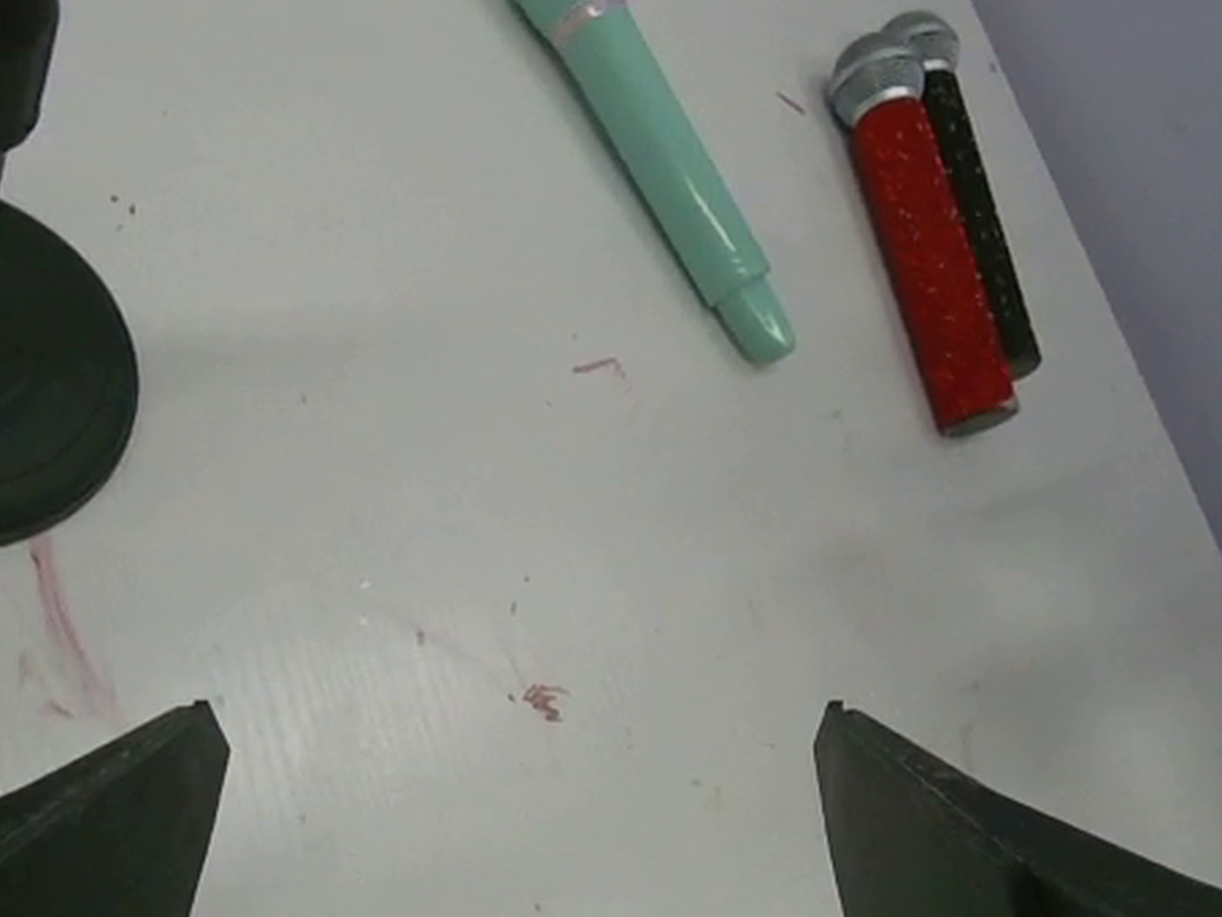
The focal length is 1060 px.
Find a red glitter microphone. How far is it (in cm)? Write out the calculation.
Pixel: (874, 79)
Endpoints: (859, 38), (989, 426)
Size in the image = sqrt((989 - 859)**2 + (426 - 38)**2) = 409 px
Physical size ~ 22.8 cm
Distance from the camera = focal length * physical size / size in the image = 1060 * 22.8 / 409 = 59.1 cm
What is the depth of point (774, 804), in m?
0.413
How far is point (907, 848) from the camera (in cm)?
11.2
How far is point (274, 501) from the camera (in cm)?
33.7
